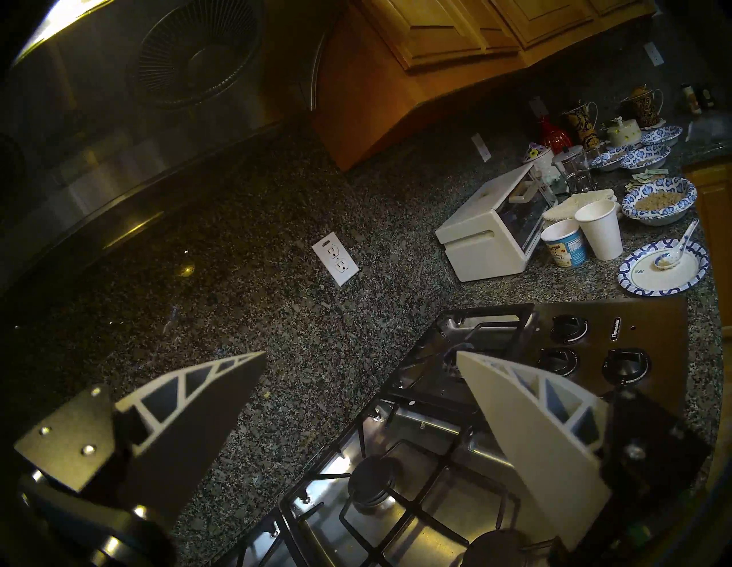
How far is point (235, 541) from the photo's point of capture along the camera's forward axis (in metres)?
0.438

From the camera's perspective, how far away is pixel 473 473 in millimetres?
337

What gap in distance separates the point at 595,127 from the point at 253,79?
1542mm

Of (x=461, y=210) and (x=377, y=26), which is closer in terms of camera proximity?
(x=377, y=26)

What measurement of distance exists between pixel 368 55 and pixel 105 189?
0.505 meters

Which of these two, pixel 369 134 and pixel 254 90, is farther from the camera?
pixel 369 134

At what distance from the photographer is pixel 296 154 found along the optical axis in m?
0.625

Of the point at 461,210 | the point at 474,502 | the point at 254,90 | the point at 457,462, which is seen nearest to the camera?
the point at 474,502

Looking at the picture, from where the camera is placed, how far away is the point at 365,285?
2.235 feet

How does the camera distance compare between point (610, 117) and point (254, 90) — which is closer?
point (254, 90)

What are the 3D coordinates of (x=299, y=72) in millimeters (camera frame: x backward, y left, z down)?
(-518, 126, -423)

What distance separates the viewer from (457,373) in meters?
0.520

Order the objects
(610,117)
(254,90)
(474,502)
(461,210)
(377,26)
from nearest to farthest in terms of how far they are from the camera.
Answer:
(474,502) → (377,26) → (254,90) → (461,210) → (610,117)

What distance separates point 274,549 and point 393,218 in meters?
0.750

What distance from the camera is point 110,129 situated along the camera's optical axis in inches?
12.20

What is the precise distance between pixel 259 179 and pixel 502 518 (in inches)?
27.17

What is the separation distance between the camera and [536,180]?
749mm

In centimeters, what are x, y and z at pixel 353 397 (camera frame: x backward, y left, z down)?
(-62.5, 1.8, 26.7)

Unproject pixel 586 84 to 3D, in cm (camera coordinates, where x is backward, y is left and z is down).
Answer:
(-106.1, -108.7, -95.0)

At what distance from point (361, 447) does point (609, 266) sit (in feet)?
1.973

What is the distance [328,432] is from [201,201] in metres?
0.543

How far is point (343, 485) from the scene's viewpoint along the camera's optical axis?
43.3 cm

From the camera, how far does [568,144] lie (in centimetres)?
116.1
